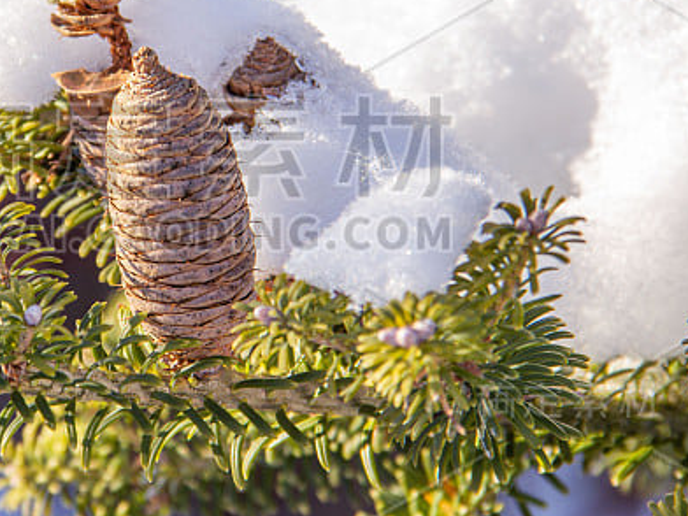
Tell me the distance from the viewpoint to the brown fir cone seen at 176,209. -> 24.2 centimetres
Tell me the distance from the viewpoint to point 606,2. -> 31.1 centimetres
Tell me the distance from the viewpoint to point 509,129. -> 31.5 centimetres
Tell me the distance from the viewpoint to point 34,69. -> 27.5 centimetres
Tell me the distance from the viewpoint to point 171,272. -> 24.8 centimetres
